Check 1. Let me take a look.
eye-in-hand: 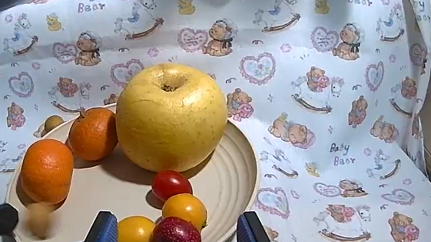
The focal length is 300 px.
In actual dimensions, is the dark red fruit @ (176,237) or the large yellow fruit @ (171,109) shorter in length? the dark red fruit
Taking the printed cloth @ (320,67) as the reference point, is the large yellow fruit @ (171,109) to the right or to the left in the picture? left
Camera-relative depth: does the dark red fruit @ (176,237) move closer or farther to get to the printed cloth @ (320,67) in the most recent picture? farther
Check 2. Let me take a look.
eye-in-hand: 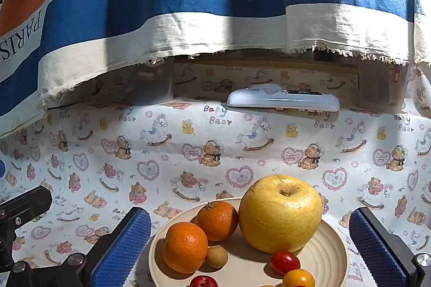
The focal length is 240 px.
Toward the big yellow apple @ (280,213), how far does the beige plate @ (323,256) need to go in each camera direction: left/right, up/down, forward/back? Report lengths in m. left 0.050 meters; up 0.056 meters; back 0.011 meters
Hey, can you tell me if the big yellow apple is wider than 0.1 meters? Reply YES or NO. NO
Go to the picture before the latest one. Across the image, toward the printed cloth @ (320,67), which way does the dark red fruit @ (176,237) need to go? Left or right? right
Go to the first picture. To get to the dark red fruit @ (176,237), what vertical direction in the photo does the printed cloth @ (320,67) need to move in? down
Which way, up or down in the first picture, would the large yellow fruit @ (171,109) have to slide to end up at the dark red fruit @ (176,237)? down
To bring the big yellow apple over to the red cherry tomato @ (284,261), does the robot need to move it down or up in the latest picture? down
